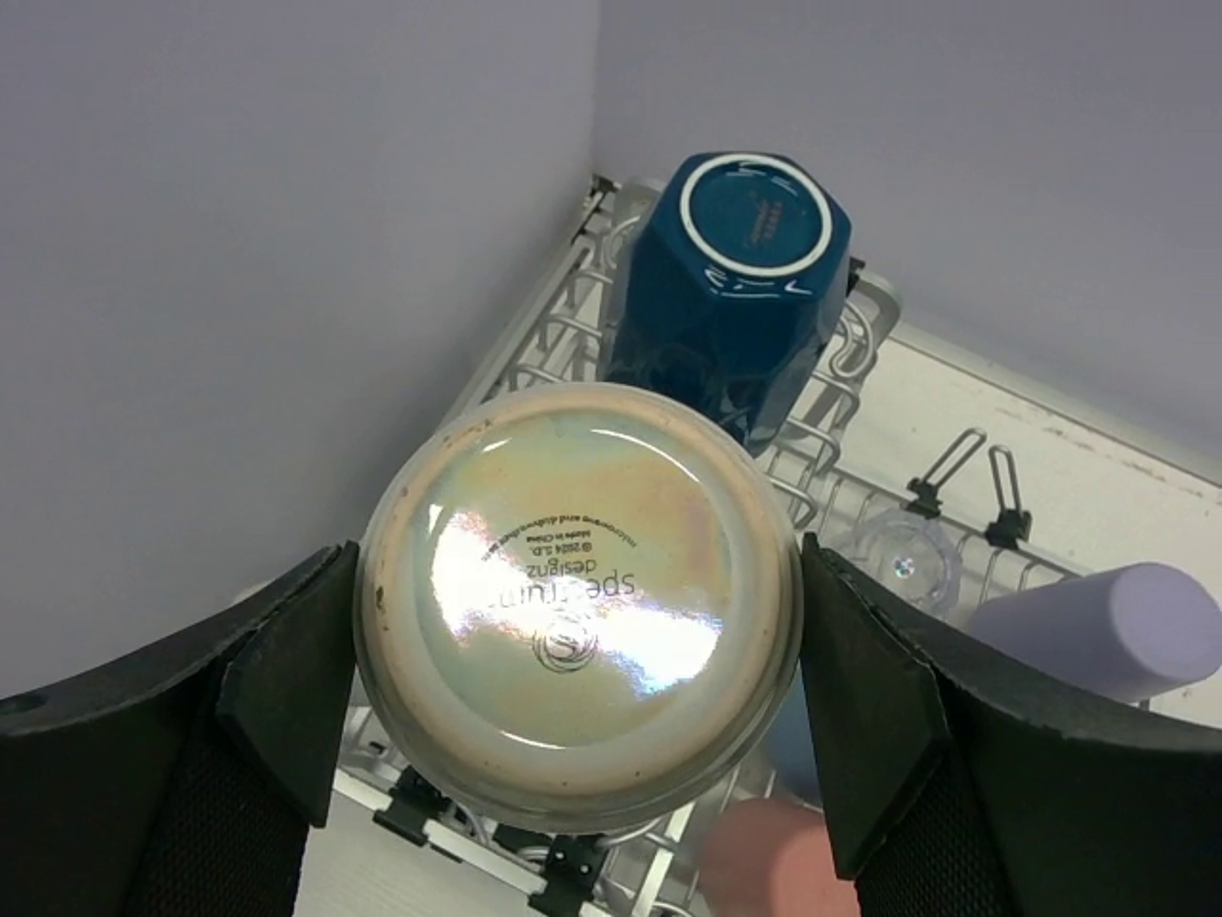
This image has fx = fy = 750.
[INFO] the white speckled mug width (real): 8 centimeters
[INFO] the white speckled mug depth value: 13 centimeters
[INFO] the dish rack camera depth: 28 centimeters
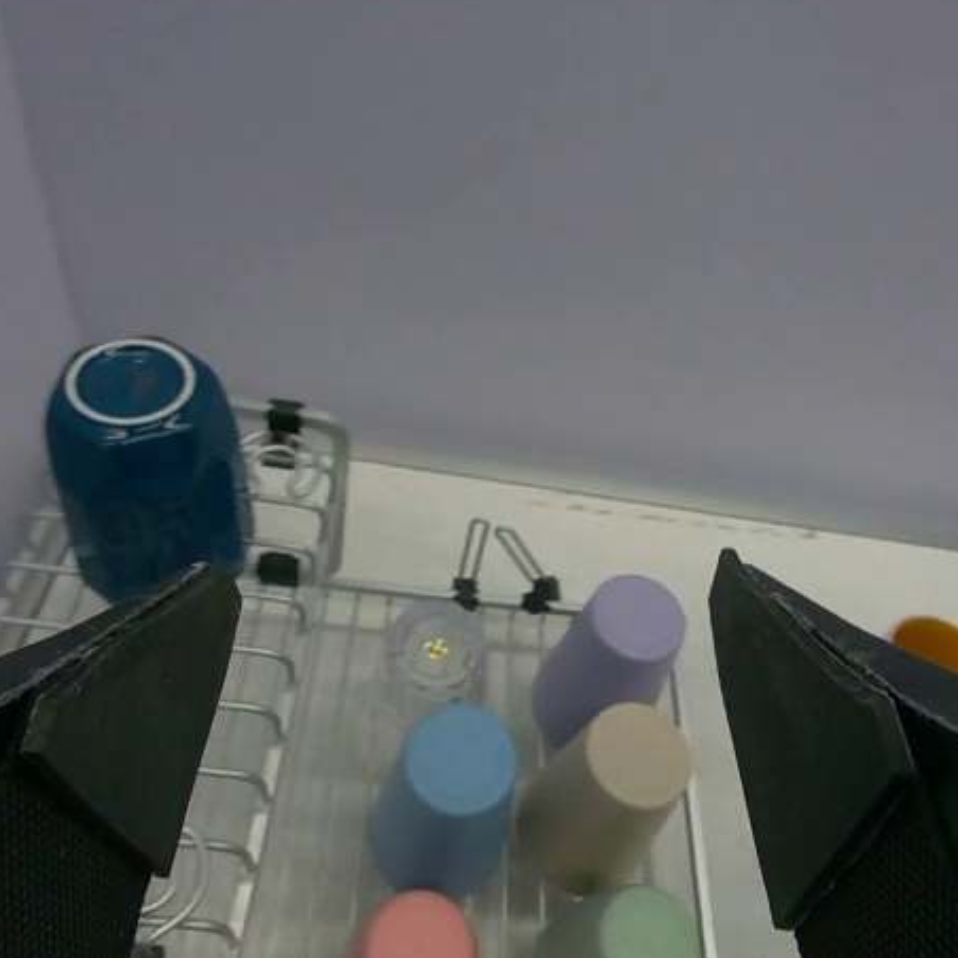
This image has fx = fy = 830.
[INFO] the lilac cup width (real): 7 centimeters
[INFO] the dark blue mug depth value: 31 centimeters
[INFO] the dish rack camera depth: 53 centimeters
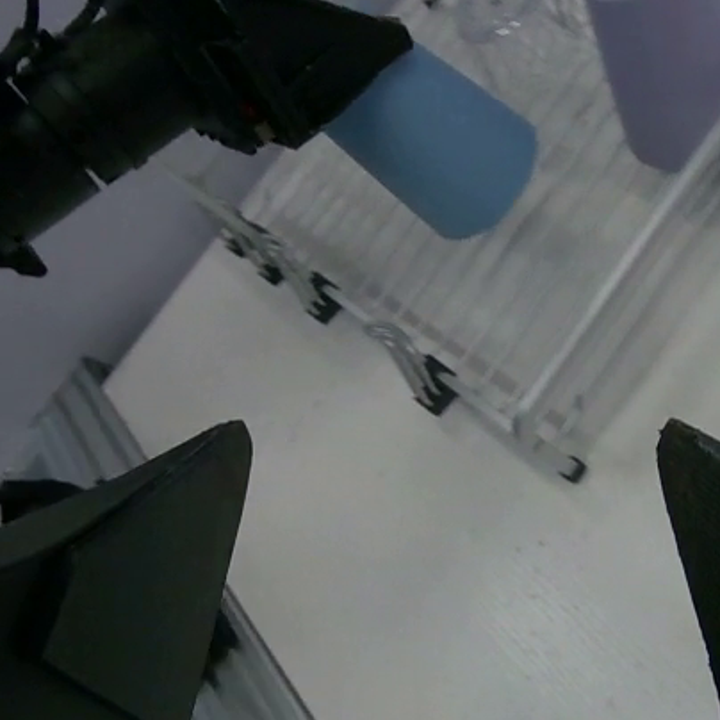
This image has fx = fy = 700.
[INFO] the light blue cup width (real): 10 centimeters
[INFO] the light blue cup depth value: 36 centimeters
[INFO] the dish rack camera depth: 51 centimeters
